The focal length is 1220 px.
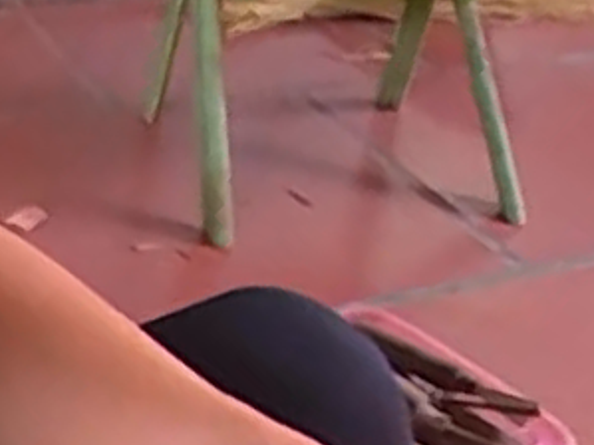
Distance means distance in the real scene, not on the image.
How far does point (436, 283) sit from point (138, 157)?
41.1 centimetres

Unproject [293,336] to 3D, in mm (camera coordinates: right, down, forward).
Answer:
(-2, 43, 468)

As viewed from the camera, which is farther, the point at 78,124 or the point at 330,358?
the point at 78,124

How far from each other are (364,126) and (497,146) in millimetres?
195

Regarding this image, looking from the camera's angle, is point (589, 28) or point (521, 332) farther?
point (589, 28)

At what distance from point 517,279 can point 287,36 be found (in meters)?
0.65

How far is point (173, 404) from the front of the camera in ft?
1.22

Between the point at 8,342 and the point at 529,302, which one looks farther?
the point at 529,302

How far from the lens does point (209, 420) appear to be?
362mm

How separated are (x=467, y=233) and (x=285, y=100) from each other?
1.350 ft

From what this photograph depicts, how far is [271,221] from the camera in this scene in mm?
1374

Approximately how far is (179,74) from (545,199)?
1.539 ft

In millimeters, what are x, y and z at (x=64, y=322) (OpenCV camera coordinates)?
(-78, 33, 408)

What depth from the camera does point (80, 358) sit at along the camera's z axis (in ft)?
1.29

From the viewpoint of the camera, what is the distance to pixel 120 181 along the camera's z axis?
1.47 metres

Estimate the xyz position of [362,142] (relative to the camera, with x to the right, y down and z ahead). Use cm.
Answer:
(7.8, -9.6, 146.3)

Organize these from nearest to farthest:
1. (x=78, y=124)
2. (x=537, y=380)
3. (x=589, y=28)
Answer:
(x=537, y=380)
(x=78, y=124)
(x=589, y=28)

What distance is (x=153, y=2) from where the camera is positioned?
1784 millimetres

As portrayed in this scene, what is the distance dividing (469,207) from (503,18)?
58.2 centimetres

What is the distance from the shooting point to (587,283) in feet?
4.22

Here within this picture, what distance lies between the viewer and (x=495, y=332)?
48.39 inches

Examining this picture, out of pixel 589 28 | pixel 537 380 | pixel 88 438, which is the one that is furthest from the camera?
pixel 589 28

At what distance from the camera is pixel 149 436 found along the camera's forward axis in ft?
1.21
